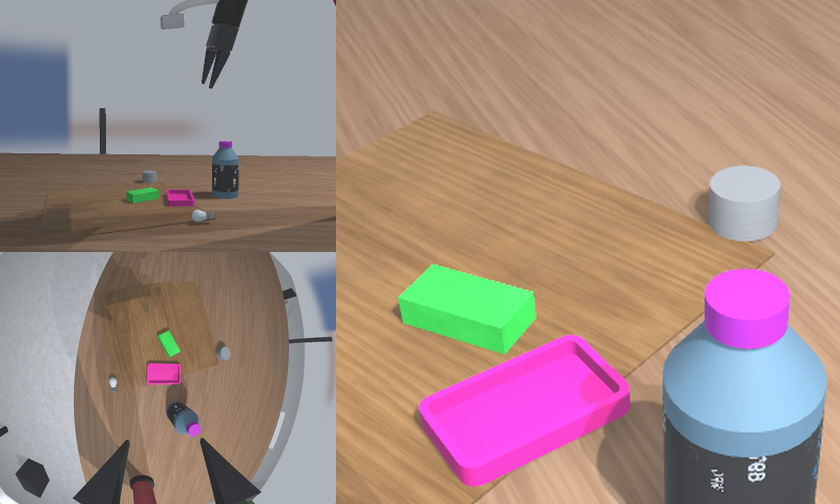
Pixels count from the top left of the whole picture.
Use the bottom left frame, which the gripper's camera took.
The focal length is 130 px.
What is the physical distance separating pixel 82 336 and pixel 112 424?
256mm

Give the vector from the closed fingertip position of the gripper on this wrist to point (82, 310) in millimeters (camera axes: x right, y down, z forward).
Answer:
(-861, -741, 900)

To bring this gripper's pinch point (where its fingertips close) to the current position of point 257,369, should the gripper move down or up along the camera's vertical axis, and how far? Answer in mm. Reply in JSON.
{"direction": "up", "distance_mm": 95}

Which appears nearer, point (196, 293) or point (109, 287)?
point (109, 287)

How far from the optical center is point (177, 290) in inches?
13.35

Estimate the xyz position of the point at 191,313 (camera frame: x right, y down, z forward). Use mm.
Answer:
(72, -195, 358)

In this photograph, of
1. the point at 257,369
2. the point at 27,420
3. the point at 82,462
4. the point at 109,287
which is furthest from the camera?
the point at 27,420

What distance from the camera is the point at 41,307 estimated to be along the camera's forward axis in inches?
32.80

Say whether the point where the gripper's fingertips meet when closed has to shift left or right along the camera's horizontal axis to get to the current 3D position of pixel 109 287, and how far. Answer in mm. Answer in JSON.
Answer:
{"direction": "left", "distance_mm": 167}

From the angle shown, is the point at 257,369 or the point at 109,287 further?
the point at 257,369

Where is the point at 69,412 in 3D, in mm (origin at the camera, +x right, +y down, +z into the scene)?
(-1042, 362, 1065)

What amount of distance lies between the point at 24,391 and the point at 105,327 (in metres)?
1.673

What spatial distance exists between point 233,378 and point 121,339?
384mm

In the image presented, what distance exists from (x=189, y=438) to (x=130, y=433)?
0.193m

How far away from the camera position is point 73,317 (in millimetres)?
989

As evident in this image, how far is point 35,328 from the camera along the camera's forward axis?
0.848 metres

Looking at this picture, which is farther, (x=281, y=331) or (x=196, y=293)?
(x=281, y=331)

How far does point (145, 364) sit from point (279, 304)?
870 mm

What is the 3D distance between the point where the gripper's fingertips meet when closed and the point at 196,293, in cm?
42.6

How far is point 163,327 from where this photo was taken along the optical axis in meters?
0.341

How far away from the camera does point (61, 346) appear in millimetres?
988

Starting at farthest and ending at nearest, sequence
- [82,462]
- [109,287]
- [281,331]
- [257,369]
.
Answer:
[281,331], [257,369], [82,462], [109,287]

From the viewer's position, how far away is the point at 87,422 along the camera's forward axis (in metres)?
0.310

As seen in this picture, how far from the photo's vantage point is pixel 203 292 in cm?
36.4

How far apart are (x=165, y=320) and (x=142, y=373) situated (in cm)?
16.1

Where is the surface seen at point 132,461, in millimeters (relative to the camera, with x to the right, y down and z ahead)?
(-116, 272, 355)

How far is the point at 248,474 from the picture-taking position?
21.99 inches
